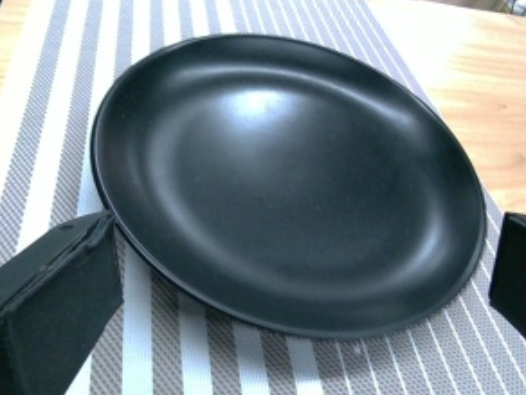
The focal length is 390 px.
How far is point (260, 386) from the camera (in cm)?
15.9
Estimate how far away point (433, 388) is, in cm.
17.4
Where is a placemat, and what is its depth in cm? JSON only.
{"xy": [184, 363], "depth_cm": 15.8}
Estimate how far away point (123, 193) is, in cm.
17.6
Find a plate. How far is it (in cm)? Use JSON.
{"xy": [287, 181], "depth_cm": 22.4}
